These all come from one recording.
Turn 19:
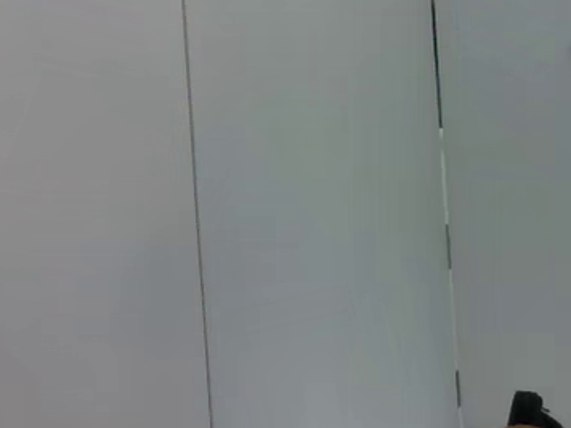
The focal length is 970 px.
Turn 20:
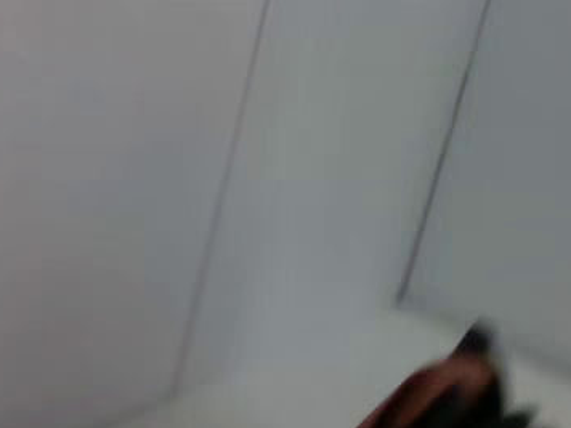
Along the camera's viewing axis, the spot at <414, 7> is 34 inches out.
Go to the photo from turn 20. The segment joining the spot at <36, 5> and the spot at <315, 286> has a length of 18 inches.
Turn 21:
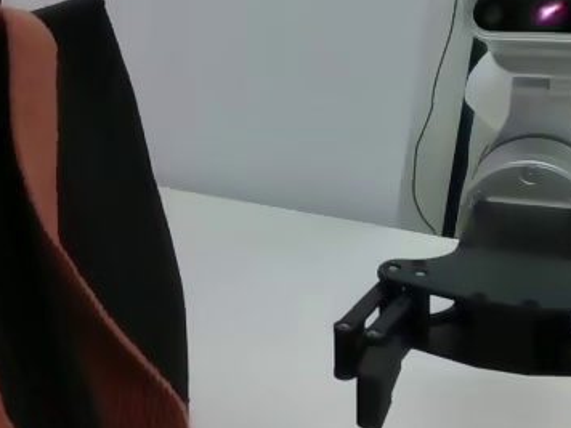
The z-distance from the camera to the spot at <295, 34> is 34 inches.
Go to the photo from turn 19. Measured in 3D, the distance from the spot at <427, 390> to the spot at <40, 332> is 19 inches.
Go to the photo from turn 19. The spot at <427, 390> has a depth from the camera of 36 inches.
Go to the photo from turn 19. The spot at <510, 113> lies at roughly 37 inches from the camera.
